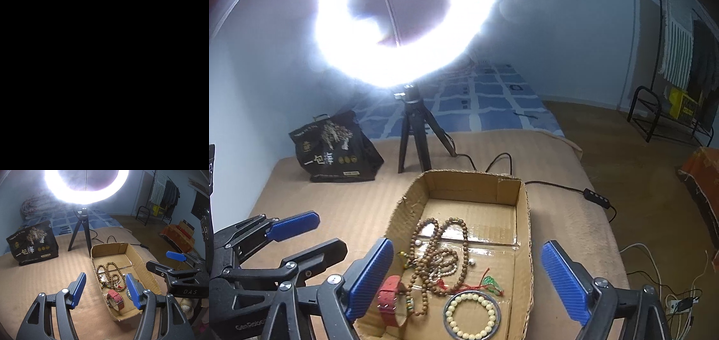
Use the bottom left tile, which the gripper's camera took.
more remote of the point at column 123, row 275 and the point at column 109, row 210 = point at column 109, row 210
farther item, the point at column 38, row 247 vs the tan striped mat @ column 36, row 283 = point at column 38, row 247
the point at column 108, row 249 depth (from camera) (inches) = 14
the point at column 167, row 234 depth beyond the point at column 85, row 288 (inches) = 38
camera depth of the point at column 166, row 228 (inches) = 47
